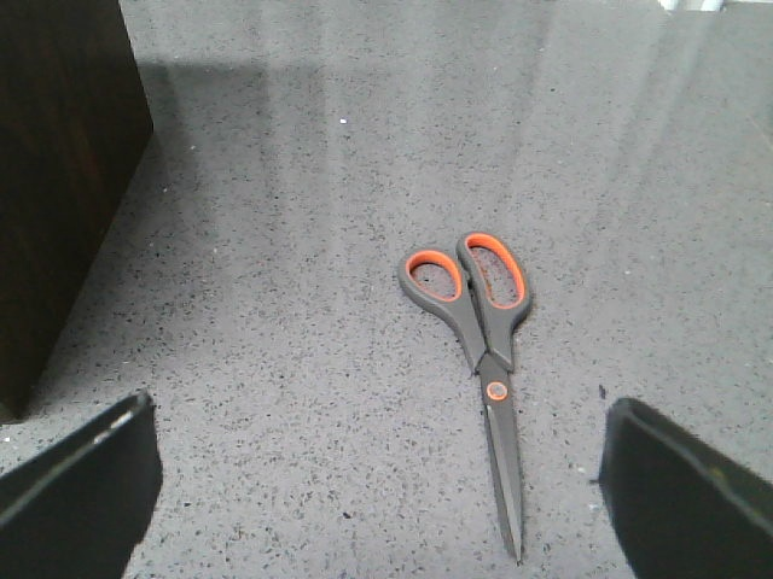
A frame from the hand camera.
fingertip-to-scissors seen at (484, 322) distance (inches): 9.0
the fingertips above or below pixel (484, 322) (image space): below
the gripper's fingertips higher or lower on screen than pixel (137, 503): higher
